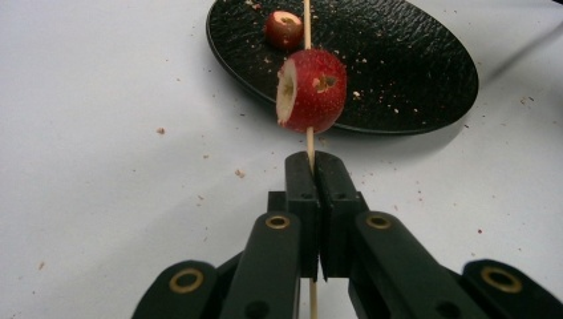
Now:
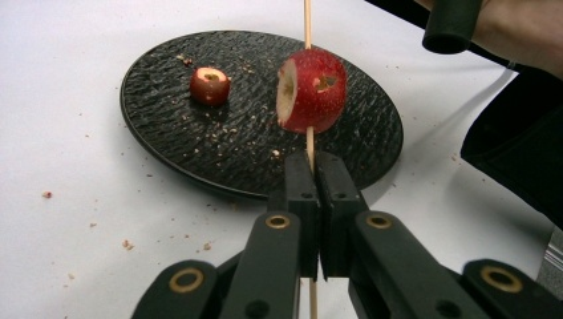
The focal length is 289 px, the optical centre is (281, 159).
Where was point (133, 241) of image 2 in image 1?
[243, 170]
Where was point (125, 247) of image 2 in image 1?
[238, 175]
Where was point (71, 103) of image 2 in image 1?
[155, 49]
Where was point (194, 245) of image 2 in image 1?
hidden
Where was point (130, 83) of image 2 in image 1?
[213, 27]
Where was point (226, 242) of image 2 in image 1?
hidden
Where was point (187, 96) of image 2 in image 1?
[262, 41]
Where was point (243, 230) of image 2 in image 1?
hidden
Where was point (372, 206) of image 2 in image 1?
[448, 145]
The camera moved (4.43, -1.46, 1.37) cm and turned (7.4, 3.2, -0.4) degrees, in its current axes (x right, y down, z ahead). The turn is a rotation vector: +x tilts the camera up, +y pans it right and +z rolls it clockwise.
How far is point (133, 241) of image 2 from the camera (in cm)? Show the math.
Match in image 1: (243, 170)
Lens distortion: small
Corrected for the turn = (243, 170) rotated by (-7.4, -3.2, 0.4) degrees = (226, 208)
Shift in x = 226 - 133 = 93 px
Pixels from centre = 226 - 281 = -55 px
Depth = (focal length * move right - pixels from centre * move ahead) / shift = (289 * 4.43 - (-55) * 1.37) / 93 = (1280.27 - (-75.35)) / 93 = 1355.62 / 93 = 14.6 cm
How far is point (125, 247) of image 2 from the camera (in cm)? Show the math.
Match in image 1: (238, 175)
Lens distortion: small
Corrected for the turn = (238, 175) rotated by (-7.4, -3.2, 0.4) degrees = (220, 213)
Shift in x = 220 - 125 = 95 px
Pixels from centre = 220 - 281 = -61 px
Depth = (focal length * move right - pixels from centre * move ahead) / shift = (289 * 4.43 - (-61) * 1.37) / 95 = (1280.27 - (-83.57)) / 95 = 1363.84 / 95 = 14.4 cm
